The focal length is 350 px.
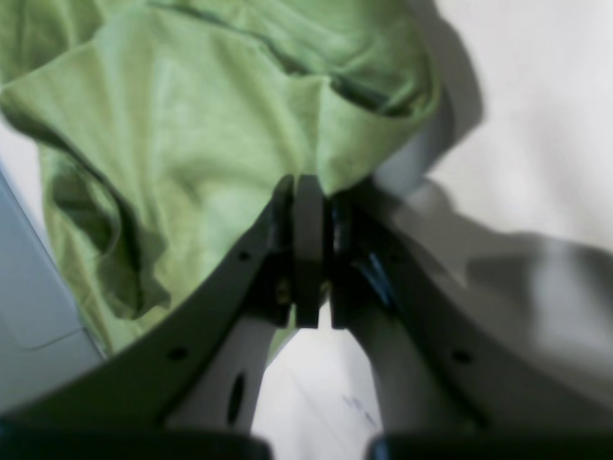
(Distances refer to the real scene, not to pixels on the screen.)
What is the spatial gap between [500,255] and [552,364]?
0.108 feet

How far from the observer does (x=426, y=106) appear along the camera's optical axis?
0.286 feet

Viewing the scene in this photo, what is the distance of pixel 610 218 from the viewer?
7.3 cm

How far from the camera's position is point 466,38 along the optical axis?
3.20 inches

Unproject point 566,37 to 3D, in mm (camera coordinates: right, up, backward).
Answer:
(52, 39, -68)

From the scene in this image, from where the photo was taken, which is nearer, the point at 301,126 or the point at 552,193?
the point at 552,193

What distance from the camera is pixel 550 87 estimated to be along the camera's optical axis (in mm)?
72

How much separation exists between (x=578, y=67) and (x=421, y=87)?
1.25 inches

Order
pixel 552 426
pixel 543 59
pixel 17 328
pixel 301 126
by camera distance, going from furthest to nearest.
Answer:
pixel 17 328, pixel 301 126, pixel 543 59, pixel 552 426

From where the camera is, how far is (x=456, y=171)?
0.093 meters

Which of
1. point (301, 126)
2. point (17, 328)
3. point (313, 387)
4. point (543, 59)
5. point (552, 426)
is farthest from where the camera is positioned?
point (17, 328)

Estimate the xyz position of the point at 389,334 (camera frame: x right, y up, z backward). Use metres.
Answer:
(0.017, -0.022, -0.072)

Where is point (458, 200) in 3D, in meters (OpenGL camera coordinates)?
(0.042, 0.008, -0.095)

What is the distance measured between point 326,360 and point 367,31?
0.137m

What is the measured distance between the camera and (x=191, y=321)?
0.066m

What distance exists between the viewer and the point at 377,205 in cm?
11.2

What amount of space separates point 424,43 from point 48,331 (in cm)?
81.4

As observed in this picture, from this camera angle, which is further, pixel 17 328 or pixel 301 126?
pixel 17 328

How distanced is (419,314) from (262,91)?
92mm

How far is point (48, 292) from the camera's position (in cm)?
67.7

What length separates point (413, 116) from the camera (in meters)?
0.088

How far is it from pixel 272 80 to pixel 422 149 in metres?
0.055
